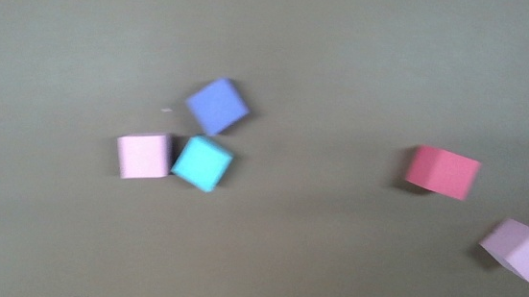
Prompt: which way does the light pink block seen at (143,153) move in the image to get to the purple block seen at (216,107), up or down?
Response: Up.

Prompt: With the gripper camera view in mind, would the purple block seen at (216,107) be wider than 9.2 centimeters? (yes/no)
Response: No.

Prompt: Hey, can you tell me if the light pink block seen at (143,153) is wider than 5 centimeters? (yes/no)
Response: Yes.

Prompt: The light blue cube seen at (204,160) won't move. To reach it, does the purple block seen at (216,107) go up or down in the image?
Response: Down.

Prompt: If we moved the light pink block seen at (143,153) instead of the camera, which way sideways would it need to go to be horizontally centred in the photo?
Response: Right.

